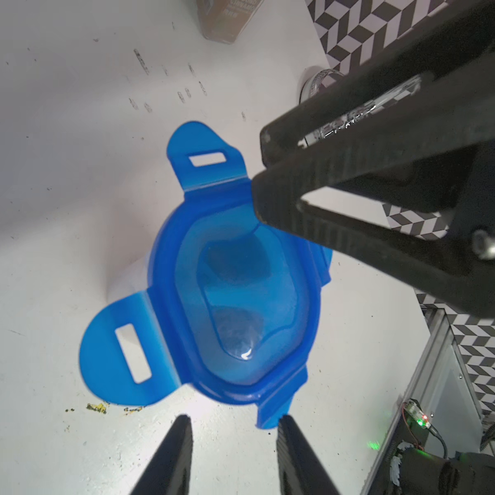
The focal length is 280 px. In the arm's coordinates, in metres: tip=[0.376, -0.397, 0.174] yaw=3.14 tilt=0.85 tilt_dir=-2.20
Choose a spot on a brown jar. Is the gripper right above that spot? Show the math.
Brown jar: at (226, 17)
Going straight down, the gripper lands at: (116, 366)
Error right in the image ≈ 0.076 m
Error up in the image ≈ 0.314 m
Image right, in the arm's axes = (cos(yaw), sin(yaw)) = (cos(3.14), sin(3.14)) = (-1.000, 0.002)
Image up, in the arm's axes = (-sin(yaw), cos(yaw)) = (-0.002, -1.000)
Move = error right × image right + error up × image up = 0.076 × (-1.000, 0.002) + 0.314 × (-0.002, -1.000) = (-0.077, -0.314) m
Target = tip + move = (0.376, -0.397) + (-0.077, -0.314) = (0.299, -0.711) m
Length of the move = √((-0.077)² + (-0.314)²) = 0.323 m
Lined up (within 0.02 m)? 0.323 ≥ 0.02, so no
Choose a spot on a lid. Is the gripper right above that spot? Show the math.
Lid: at (234, 300)
Going straight down, the gripper lands at: (116, 366)
Error right in the image ≈ 0.014 m
Error up in the image ≈ 0.040 m
Image right, in the arm's axes = (cos(yaw), sin(yaw)) = (cos(3.14), sin(3.14)) = (-1.000, 0.002)
Image up, in the arm's axes = (-sin(yaw), cos(yaw)) = (-0.002, -1.000)
Move = error right × image right + error up × image up = 0.014 × (-1.000, 0.002) + 0.040 × (-0.002, -1.000) = (-0.014, -0.040) m
Target = tip + move = (0.376, -0.397) + (-0.014, -0.040) = (0.362, -0.437) m
Length of the move = √((-0.014)² + (-0.040)²) = 0.042 m
Lined up (within 0.02 m)? 0.042 ≥ 0.02, so no
